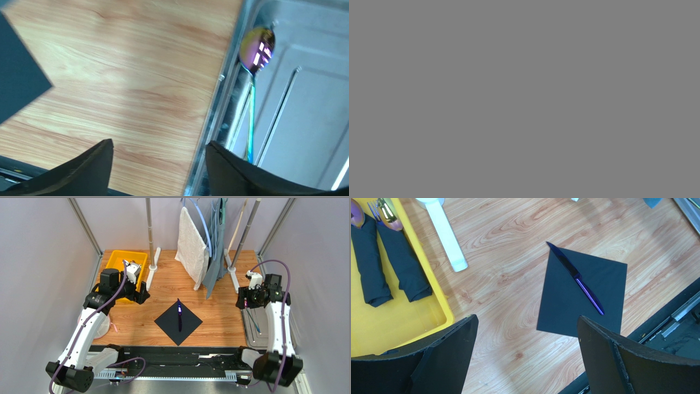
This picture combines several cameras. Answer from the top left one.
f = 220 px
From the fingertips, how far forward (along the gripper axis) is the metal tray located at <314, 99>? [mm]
The metal tray located at <314, 99> is 113mm ahead.
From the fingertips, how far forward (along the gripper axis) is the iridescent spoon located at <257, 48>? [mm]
The iridescent spoon located at <257, 48> is 144mm ahead.
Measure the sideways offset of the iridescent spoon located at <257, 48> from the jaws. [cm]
It's 11.5cm to the right.
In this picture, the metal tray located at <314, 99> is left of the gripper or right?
The answer is right.
